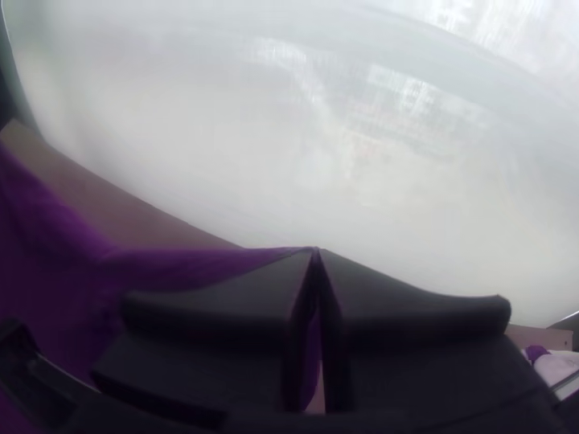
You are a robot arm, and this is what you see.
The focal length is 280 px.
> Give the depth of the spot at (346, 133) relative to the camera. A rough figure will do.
About 0.33 m from the camera.
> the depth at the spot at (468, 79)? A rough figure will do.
That's 0.24 m.
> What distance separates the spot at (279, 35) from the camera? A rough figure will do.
The spot at (279, 35) sits about 0.29 m away.
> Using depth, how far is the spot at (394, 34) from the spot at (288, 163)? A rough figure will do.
Approximately 0.21 m.
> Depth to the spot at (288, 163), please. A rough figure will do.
I'd say 0.35 m.
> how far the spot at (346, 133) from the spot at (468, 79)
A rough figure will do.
They're about 0.17 m apart.
